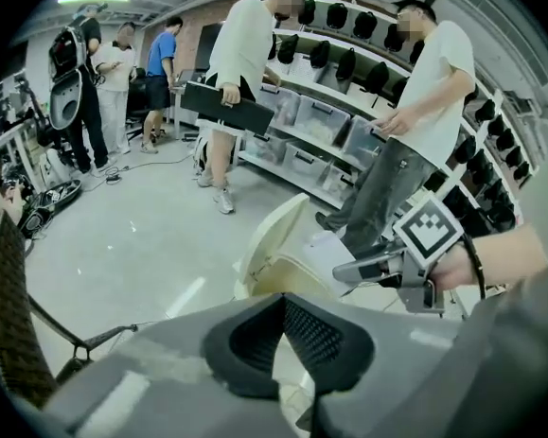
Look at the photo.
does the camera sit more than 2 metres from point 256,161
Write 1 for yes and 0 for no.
0
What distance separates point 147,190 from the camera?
The distance between the lens and point 147,190 is 0.875 metres.
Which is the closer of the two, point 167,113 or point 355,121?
In this photo, of point 167,113 and point 355,121, the one closer to the camera is point 355,121.
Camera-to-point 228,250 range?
The distance between the camera and point 228,250 comes out to 0.789 metres.
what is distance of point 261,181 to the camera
Looking through the camera, point 261,181 is about 1.383 metres away.
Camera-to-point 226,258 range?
The distance from the camera to point 226,258 is 0.749 metres.
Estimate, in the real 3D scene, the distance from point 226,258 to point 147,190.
As the crow flies, point 226,258 to point 147,190 is 0.852 metres.
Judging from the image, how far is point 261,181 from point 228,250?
Point 261,181 and point 228,250 are 0.827 metres apart.
